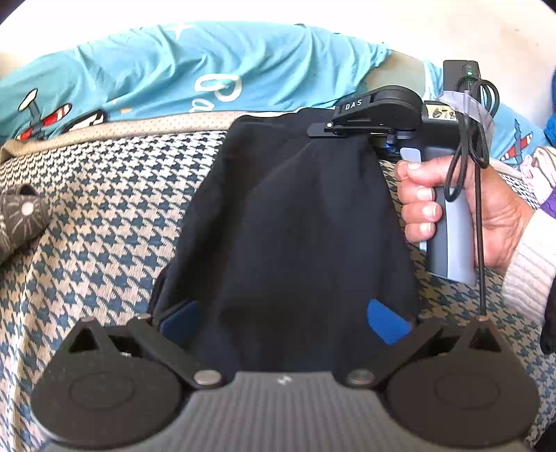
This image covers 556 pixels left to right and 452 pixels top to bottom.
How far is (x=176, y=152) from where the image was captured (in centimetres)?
30.4

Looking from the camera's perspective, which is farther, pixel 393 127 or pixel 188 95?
pixel 188 95

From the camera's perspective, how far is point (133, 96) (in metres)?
0.310

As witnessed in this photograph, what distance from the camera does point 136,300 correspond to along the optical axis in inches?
6.93

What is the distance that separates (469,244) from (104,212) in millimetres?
353

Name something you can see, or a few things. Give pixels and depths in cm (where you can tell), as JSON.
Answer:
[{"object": "turquoise printed sheet", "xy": [195, 70], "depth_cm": 32.2}, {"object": "dark garment", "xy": [295, 226]}, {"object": "houndstooth bed cover", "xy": [104, 223], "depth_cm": 21.8}, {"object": "dangling black cable", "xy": [478, 208]}]

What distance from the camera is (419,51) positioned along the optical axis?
1.270 ft

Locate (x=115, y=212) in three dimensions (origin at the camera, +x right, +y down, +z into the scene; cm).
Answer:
(-17.5, -2.8, 22.8)

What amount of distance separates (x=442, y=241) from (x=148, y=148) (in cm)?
36.2

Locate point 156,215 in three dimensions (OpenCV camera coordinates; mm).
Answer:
(-126, -24, 235)

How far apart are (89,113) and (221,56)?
0.239 meters

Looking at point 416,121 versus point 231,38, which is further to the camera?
point 231,38

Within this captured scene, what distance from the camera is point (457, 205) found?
18.5cm

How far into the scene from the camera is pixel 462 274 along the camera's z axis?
0.177 m

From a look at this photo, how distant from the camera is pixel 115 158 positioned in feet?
0.933

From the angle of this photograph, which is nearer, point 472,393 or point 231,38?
point 472,393

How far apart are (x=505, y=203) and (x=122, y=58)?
532 mm

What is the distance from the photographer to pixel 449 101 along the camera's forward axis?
166 mm
